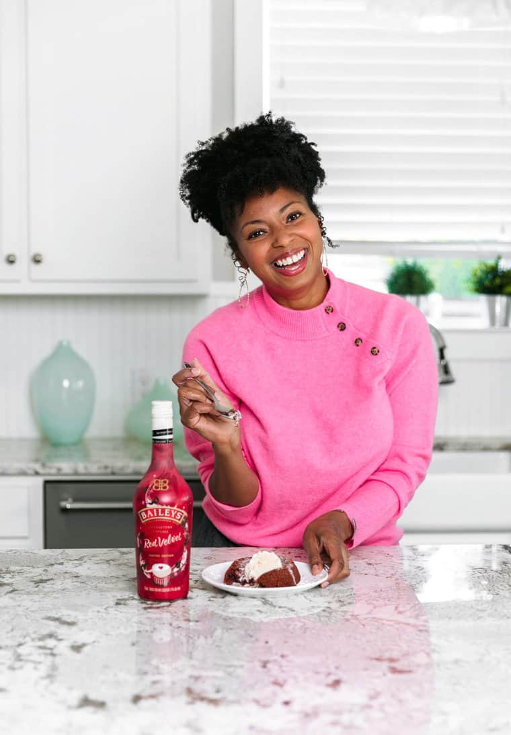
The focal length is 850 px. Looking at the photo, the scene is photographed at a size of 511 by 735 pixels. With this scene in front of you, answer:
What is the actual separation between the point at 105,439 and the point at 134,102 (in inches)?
44.8

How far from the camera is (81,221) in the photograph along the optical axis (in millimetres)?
2658

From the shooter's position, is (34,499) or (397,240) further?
(397,240)

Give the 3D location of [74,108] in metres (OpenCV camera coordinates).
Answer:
(-0.56, -0.81, 2.63)

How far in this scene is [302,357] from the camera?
1.70 m

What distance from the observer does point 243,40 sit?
293 cm

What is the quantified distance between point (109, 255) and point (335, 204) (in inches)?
35.2

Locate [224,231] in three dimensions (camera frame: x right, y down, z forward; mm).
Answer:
(-69, -301, 1872)

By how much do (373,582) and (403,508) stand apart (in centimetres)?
46

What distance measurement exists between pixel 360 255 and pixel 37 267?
118 centimetres

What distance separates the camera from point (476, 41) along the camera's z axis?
3.06 metres

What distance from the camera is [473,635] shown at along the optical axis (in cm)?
98

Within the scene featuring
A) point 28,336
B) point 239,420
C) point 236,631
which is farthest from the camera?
point 28,336

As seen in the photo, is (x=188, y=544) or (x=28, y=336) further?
(x=28, y=336)

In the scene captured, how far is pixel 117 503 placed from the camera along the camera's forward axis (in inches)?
95.2

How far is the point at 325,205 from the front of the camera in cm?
309

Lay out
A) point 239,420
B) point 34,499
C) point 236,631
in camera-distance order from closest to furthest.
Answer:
point 236,631 < point 239,420 < point 34,499

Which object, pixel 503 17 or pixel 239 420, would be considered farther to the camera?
pixel 503 17

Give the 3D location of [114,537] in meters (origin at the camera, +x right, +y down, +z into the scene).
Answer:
(-0.41, 0.49, 2.44)

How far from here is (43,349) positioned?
119 inches

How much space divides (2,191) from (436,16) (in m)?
1.59

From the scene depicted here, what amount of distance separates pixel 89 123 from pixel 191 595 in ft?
6.21

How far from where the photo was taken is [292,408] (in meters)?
1.66
